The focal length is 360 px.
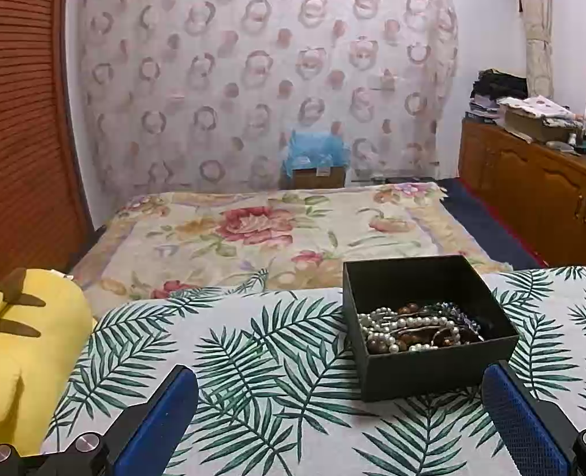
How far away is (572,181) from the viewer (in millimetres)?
1191

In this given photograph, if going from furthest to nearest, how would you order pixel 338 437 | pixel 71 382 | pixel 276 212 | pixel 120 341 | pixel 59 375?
pixel 276 212, pixel 59 375, pixel 120 341, pixel 71 382, pixel 338 437

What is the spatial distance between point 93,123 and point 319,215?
1.613m

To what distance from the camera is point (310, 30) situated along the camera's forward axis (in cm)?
180.9

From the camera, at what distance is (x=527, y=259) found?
0.923 meters

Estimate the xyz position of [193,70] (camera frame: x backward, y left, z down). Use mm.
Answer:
(-1841, 597, -964)

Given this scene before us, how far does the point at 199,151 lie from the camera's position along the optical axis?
80.77 inches

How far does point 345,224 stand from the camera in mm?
1209

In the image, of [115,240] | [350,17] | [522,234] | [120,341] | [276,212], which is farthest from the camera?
[350,17]

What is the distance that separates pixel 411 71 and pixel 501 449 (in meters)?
2.150

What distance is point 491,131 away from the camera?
179.0 cm

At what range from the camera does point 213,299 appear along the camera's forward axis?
0.390 metres

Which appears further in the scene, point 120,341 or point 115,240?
point 115,240

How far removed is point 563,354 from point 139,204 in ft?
4.706

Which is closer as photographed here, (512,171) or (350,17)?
(512,171)

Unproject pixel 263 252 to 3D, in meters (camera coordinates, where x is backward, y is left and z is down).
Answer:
(-1.048, 0.086, 0.043)

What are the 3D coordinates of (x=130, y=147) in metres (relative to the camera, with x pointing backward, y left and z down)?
(-1.987, 1.012, -0.564)

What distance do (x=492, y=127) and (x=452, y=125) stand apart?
337mm

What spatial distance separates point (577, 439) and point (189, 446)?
10.05 inches

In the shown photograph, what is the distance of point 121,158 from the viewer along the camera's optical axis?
2009 millimetres

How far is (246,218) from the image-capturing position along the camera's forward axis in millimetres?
1269

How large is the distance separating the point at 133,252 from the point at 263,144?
1258mm

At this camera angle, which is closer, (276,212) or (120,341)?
(120,341)
